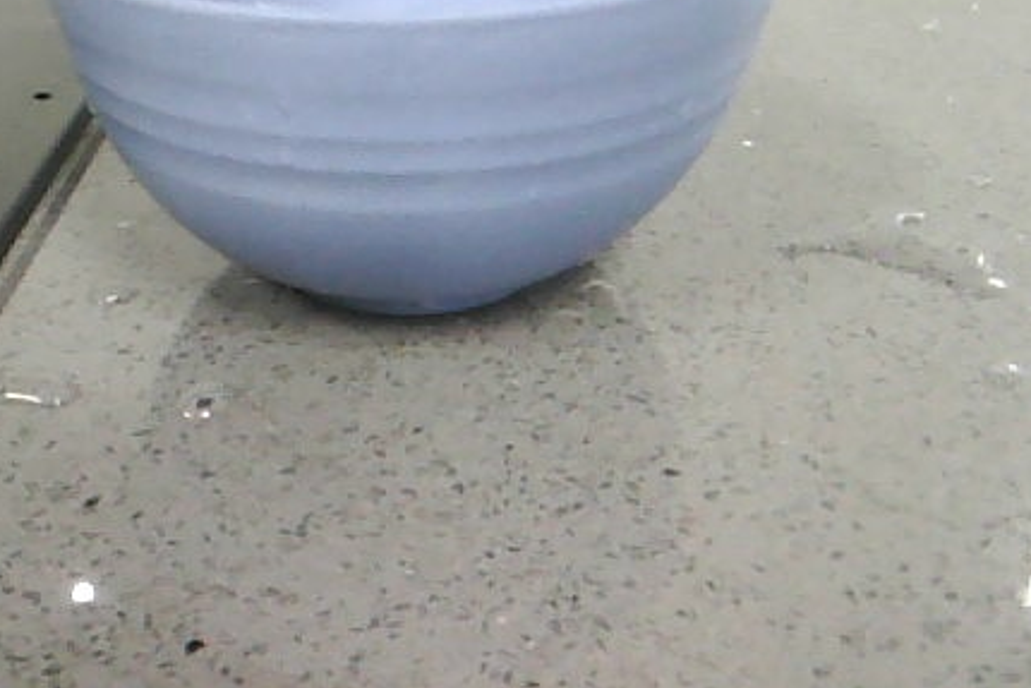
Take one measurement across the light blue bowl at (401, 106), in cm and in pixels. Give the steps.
True size ~ 11.8 cm
Opposite edges: (101, 119), (718, 119)
Apparent size = 718 - 101 = 617 px
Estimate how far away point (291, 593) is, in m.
0.19
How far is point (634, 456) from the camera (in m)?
0.21
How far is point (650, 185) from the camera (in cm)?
22.3
